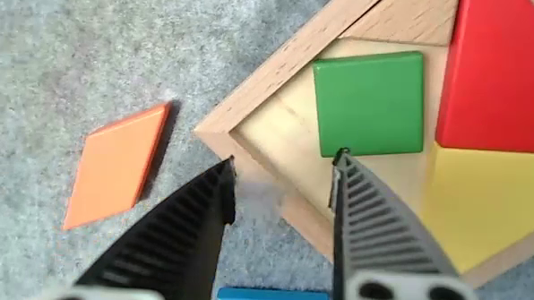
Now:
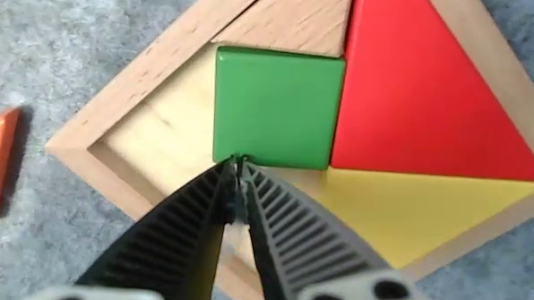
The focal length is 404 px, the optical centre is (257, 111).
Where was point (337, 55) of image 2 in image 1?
[447, 43]
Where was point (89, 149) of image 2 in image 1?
[230, 132]
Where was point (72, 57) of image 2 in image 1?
[217, 59]
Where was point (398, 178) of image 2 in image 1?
[501, 159]
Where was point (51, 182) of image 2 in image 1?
[188, 166]
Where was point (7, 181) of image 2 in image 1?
[153, 166]
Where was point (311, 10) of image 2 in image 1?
[423, 8]
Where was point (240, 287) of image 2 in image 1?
hidden
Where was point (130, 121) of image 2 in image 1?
[260, 111]
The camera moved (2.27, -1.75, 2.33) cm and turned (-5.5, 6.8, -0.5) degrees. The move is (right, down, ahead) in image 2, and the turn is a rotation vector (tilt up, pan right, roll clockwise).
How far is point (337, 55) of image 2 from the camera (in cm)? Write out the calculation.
Same point in image 1: (447, 43)
Lens distortion: small
Without the rotation = (447, 43) rotated by (5.5, -6.8, 0.5) degrees = (395, 8)
Disparity in x = 395 - 337 = 58 px
Pixels from centre = 395 - 257 = 138 px
Depth = (focal length × move right - pixels from centre × move ahead) / disparity = (404 × 2.27 - 138 × 2.33) / 58 = (917.08 - 321.54) / 58 = 595.54 / 58 = 10.3 cm
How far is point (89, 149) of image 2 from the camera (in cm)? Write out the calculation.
Same point in image 1: (230, 132)
Lens distortion: small
Without the rotation = (230, 132) rotated by (5.5, -6.8, 0.5) degrees = (181, 93)
Disparity in x = 181 - 89 = 92 px
Pixels from centre = 181 - 257 = -76 px
Depth = (focal length × move right - pixels from centre × move ahead) / disparity = (404 × 2.27 - (-76) × 2.33) / 92 = (917.08 - (-177.08)) / 92 = 1094.16 / 92 = 11.9 cm
